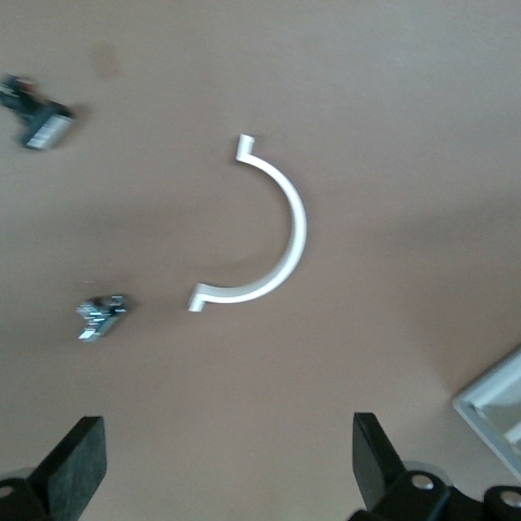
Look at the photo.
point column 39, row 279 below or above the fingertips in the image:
Above.
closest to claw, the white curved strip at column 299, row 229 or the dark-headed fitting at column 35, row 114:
The white curved strip.
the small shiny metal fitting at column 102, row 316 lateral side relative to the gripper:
Left.
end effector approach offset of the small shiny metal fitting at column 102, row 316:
29 centimeters.
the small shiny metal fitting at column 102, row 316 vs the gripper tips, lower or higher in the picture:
Higher.
